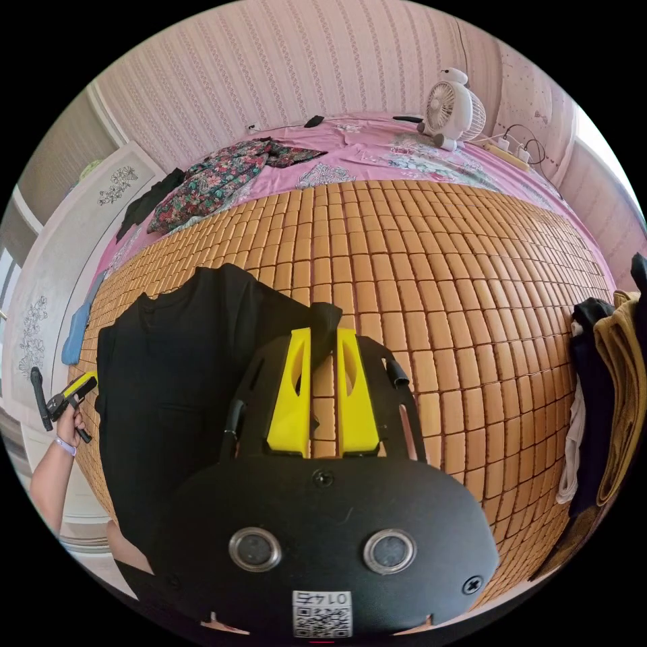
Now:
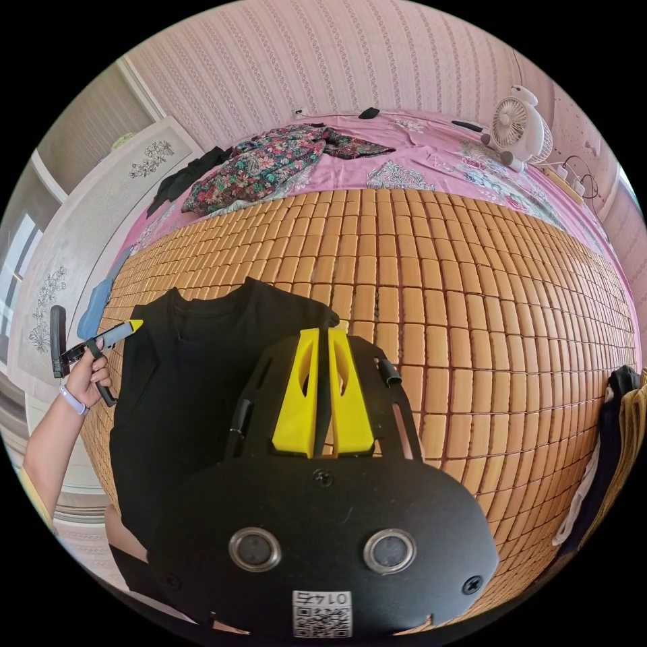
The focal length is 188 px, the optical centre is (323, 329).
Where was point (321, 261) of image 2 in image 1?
[252, 253]
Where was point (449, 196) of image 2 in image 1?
[368, 182]
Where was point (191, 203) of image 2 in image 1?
[154, 223]
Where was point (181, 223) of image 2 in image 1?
[147, 243]
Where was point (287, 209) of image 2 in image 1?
[230, 218]
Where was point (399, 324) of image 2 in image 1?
[309, 288]
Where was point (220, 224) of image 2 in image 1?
[179, 238]
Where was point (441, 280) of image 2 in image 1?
[348, 248]
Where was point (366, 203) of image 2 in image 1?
[292, 202]
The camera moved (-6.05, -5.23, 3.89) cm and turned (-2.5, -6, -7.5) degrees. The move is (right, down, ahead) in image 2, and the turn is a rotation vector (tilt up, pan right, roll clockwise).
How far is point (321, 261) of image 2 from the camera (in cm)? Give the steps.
In image 1: (252, 253)
Lens distortion: too large to triangulate
Estimated depth ≈ 22.3 cm
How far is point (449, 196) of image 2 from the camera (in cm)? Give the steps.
In image 1: (368, 182)
Lens distortion: too large to triangulate
Estimated depth ≈ 22.4 cm
